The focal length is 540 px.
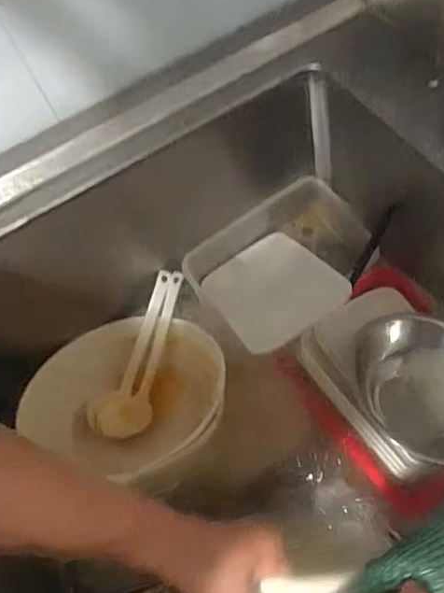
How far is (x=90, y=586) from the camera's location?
49.4 cm

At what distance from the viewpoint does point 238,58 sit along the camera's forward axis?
1.996ft

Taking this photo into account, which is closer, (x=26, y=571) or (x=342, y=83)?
(x=26, y=571)

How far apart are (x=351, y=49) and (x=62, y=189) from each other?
323 mm

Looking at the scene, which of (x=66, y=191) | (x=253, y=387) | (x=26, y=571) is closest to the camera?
(x=26, y=571)

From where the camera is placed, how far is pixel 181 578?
0.361 metres

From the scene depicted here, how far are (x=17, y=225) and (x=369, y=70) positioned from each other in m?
0.377

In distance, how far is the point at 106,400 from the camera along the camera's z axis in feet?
2.189

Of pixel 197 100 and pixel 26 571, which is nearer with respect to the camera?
pixel 26 571

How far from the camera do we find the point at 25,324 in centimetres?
63.2

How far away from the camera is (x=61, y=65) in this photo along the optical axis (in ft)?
1.839

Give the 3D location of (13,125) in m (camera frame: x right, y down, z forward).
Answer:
(-0.186, -0.153, 0.572)

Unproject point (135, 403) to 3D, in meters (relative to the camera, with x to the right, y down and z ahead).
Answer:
(-0.100, 0.132, 0.666)

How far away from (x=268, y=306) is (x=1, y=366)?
30.1 cm

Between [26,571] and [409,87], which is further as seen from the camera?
[409,87]

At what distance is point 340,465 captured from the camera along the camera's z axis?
1.888 feet

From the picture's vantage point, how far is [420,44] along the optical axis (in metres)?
0.547

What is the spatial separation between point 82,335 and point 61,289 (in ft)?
0.248

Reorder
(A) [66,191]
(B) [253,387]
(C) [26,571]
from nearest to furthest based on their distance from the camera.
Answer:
(C) [26,571], (A) [66,191], (B) [253,387]

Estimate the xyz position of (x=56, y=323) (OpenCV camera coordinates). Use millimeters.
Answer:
(-180, 35, 652)

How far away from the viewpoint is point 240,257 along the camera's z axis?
742mm

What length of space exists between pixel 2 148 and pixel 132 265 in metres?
0.168

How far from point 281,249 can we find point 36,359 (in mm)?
321
